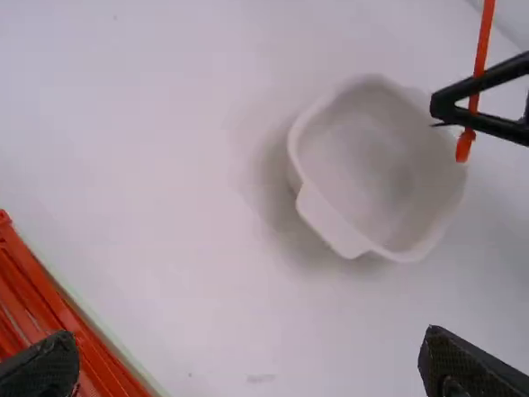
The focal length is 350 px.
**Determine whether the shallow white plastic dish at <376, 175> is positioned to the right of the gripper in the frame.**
yes

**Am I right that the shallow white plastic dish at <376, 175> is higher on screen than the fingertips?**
yes

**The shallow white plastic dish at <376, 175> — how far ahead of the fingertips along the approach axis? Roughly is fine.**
10 in

